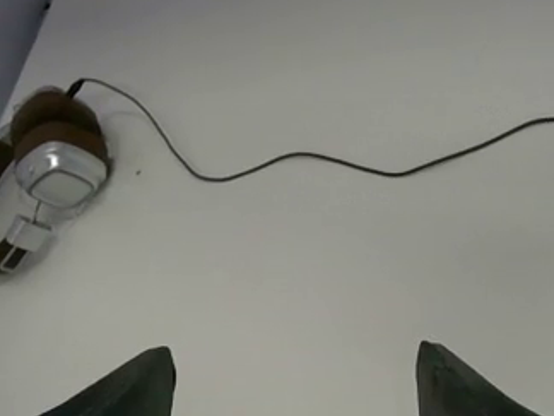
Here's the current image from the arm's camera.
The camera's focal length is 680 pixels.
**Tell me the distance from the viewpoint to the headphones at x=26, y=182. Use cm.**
Its depth is about 60 centimeters.

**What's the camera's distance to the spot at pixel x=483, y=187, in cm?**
Somewhere near 42 centimeters.

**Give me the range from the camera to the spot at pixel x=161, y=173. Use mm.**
595 millimeters.

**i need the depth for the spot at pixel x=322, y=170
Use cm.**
The camera is 50 centimeters from the spot at pixel x=322, y=170.

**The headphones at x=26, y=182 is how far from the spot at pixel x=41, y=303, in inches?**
4 inches or so.

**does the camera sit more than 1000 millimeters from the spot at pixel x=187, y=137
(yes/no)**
No.

